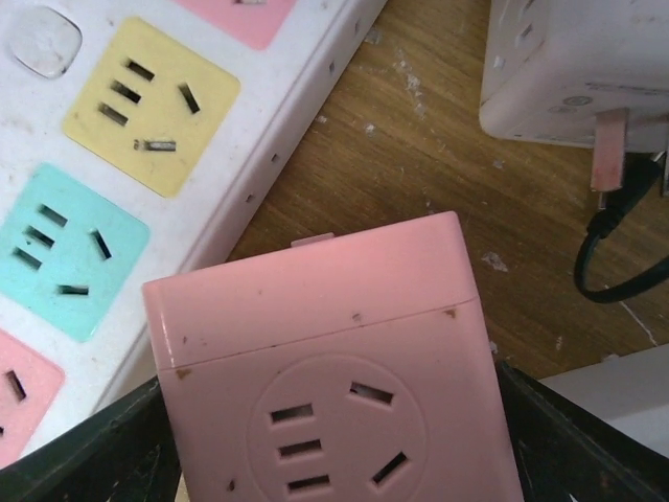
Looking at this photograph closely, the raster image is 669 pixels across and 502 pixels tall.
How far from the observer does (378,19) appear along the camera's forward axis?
126 mm

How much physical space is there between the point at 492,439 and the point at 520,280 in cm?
6.7

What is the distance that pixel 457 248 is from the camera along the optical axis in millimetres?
75

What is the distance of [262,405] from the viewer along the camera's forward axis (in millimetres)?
72

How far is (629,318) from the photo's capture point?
0.13 meters

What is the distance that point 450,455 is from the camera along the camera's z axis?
7.1 centimetres

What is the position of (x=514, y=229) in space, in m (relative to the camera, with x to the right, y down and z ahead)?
(0.055, -0.007, 0.126)

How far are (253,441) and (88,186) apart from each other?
74mm

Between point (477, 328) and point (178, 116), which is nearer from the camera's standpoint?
point (477, 328)

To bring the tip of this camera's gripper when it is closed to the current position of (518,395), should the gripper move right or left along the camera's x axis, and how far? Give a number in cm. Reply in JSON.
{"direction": "right", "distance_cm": 3.3}

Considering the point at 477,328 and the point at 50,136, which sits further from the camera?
the point at 50,136

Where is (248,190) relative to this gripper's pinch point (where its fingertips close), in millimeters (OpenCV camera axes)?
(-24, -50, 15)

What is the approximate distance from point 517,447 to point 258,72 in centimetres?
9.6

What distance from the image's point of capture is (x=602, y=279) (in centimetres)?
12.6

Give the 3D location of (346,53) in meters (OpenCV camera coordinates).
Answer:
(0.003, -0.058, 0.118)

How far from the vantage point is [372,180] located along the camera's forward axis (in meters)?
0.13

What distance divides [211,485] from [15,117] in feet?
0.32

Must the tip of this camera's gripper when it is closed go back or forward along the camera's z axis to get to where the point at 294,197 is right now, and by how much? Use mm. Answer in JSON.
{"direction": "forward", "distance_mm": 33}

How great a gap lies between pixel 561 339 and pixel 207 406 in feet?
0.35

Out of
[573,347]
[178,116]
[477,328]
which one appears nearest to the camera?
[477,328]

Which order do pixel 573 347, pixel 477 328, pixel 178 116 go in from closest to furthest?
pixel 477 328 → pixel 178 116 → pixel 573 347

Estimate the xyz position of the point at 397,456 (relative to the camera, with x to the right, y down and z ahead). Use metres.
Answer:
(0.011, 0.036, 0.072)

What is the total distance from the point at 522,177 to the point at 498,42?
0.131 feet

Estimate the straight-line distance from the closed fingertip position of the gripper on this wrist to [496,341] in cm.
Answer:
5.9

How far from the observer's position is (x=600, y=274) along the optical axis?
4.95 inches

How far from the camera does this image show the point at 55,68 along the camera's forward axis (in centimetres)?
9.9

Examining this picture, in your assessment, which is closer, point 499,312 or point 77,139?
point 77,139
